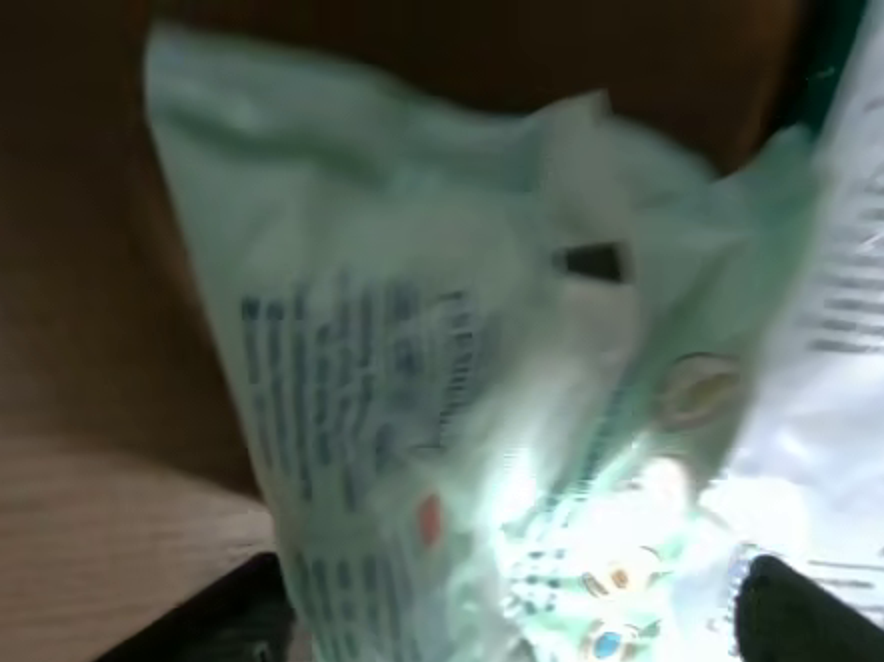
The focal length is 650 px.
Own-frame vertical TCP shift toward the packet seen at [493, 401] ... Up
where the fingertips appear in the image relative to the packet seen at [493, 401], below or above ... Below
